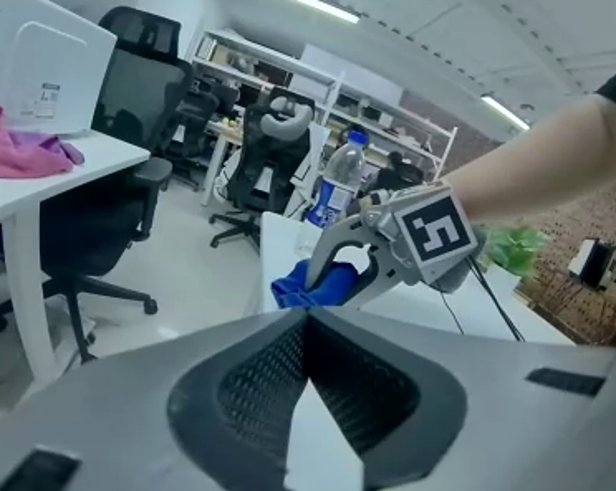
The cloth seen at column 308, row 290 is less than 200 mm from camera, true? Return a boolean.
False
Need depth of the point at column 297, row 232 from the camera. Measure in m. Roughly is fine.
Approx. 0.55 m.
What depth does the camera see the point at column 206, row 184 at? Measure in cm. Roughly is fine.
Approx. 231 cm.
